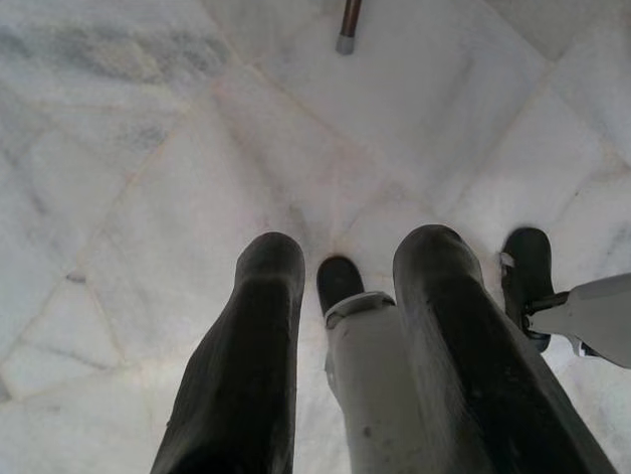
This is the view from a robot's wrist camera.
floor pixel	(x=148, y=145)
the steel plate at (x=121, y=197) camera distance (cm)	not visible
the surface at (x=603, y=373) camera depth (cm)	62.1
